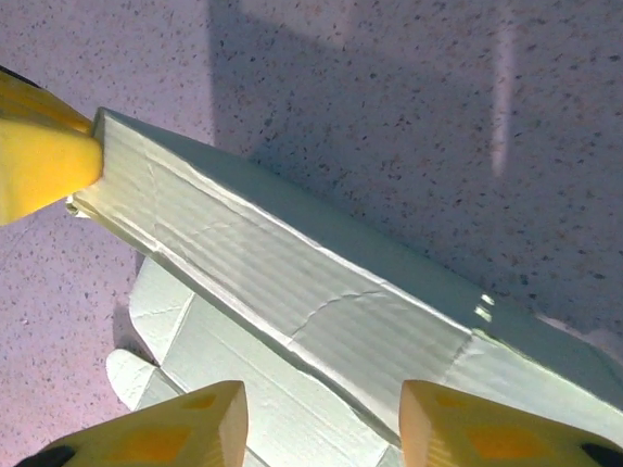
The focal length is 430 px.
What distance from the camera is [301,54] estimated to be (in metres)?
0.234

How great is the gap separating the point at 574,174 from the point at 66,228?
1.038ft

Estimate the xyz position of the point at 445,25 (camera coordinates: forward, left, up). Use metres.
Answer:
(0.202, -0.064, 0.099)

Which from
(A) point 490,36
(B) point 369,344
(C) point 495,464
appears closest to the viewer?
(C) point 495,464

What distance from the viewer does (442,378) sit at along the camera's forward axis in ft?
0.372

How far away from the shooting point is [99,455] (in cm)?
6.1

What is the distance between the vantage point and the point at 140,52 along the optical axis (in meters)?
0.283

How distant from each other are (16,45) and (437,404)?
0.407 meters

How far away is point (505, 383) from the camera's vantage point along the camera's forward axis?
10.8 cm

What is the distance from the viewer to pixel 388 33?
21.4cm

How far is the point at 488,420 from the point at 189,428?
0.050 m

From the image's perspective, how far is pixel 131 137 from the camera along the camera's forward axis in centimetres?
14.9

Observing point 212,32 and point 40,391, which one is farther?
point 40,391

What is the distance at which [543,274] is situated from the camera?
0.594 feet

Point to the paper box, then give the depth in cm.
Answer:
(326, 305), 12.5 cm

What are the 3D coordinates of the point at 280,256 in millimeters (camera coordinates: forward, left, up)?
(131, 9, -7)

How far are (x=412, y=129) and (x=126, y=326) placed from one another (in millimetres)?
217

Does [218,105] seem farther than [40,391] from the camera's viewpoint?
No
